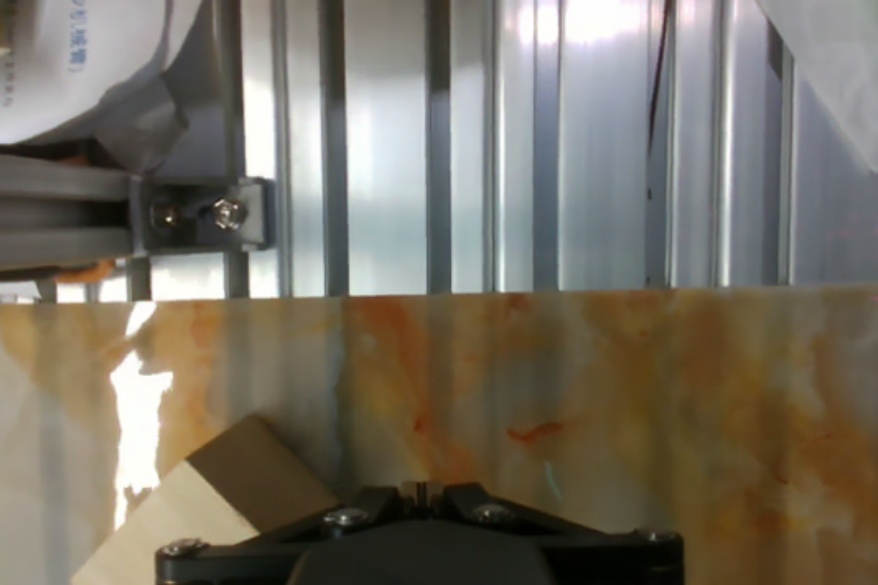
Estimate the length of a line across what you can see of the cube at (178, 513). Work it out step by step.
Real size ≈ 7.5 cm
Edges: (96, 552), (297, 458)
Size in pixels = sqrt((297 - 96)^2 + (552 - 458)^2) = 222 px
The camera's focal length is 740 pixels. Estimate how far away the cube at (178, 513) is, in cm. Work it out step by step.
Depth = focal length * real size / size in pixels = 740 * 7.5 / 222 = 25.0 cm
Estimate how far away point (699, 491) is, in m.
0.272
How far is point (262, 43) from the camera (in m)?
0.284
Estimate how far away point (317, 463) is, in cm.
29.1
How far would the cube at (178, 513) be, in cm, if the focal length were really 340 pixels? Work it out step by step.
Depth = focal length * real size / size in pixels = 340 * 7.5 / 222 = 11.5 cm
